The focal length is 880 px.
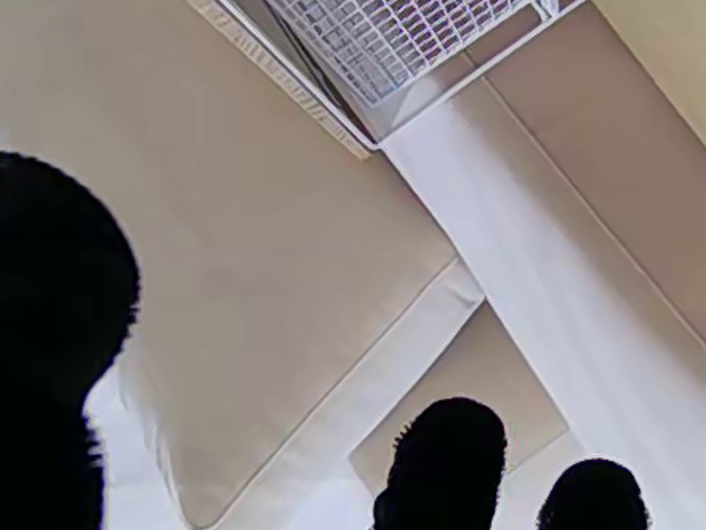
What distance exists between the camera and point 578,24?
0.566 meters

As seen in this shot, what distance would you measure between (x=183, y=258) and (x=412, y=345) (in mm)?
156

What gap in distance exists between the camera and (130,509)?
576mm

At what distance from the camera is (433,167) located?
56.3 cm

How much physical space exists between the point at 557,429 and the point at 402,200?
0.174 metres

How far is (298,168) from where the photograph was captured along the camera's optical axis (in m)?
0.576

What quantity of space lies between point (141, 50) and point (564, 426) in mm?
373

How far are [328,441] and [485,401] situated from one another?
3.86 inches

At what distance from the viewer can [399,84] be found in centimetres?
57.4

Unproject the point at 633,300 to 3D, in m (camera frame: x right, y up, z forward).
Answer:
(0.175, -0.022, 0.526)

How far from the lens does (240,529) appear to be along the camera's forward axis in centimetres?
52.8

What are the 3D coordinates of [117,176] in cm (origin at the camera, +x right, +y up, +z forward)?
(-14.9, 5.7, 59.1)

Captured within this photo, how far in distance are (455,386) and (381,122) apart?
7.01 inches

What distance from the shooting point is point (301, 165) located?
0.577m

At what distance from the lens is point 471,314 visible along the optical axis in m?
0.546

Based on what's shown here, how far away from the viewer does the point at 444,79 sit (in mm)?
575

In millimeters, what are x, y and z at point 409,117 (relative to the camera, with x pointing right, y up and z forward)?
(39, 96, 572)

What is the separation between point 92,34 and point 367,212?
0.747 ft
